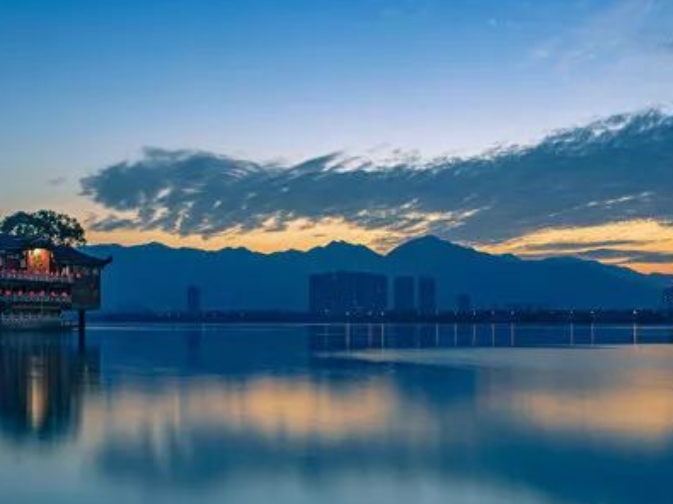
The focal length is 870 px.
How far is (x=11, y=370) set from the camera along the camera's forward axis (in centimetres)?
4276

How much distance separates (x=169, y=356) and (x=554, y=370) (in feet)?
93.2

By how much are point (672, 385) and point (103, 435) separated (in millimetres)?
31490

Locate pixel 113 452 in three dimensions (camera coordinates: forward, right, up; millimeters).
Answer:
(20391, -5355, -4815)

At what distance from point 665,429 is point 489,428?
5.45 m

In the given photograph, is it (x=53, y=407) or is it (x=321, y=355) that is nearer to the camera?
(x=53, y=407)

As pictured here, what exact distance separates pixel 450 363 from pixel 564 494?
4450 cm

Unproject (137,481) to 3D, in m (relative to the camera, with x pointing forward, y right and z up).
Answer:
(17.03, -3.99, -4.60)

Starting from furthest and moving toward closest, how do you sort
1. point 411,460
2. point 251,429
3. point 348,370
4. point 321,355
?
point 321,355 > point 348,370 > point 251,429 > point 411,460

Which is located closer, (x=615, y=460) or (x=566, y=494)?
(x=566, y=494)

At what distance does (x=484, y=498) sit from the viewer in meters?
16.1

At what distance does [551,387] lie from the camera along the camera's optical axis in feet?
136

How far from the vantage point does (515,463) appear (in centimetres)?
1999

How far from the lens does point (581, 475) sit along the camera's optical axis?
61.7 feet

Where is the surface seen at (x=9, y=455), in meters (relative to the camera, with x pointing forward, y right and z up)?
(19.44, -7.54, -4.71)

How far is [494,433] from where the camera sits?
82.0ft

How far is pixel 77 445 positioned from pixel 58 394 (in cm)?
1240

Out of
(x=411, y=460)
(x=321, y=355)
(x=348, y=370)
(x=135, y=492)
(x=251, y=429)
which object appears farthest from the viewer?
(x=321, y=355)

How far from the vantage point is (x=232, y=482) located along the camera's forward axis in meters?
17.0

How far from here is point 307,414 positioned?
2850cm

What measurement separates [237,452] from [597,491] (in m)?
8.28

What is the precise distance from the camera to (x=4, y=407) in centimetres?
2782

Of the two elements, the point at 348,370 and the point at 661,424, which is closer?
the point at 661,424
